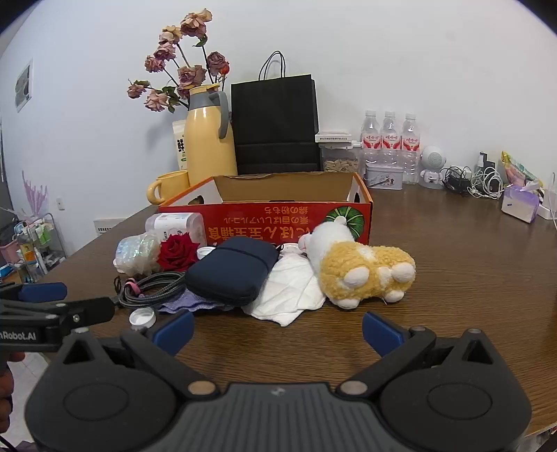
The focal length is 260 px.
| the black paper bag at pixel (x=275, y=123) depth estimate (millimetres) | 681 |
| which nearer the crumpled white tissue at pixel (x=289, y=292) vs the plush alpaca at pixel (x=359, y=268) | plush alpaca |
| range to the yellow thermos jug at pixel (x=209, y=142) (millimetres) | 603 |
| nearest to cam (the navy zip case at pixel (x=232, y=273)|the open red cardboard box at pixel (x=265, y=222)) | navy zip case |
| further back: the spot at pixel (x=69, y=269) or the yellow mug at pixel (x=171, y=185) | yellow mug at pixel (x=171, y=185) |
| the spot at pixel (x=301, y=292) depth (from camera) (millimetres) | 264 |
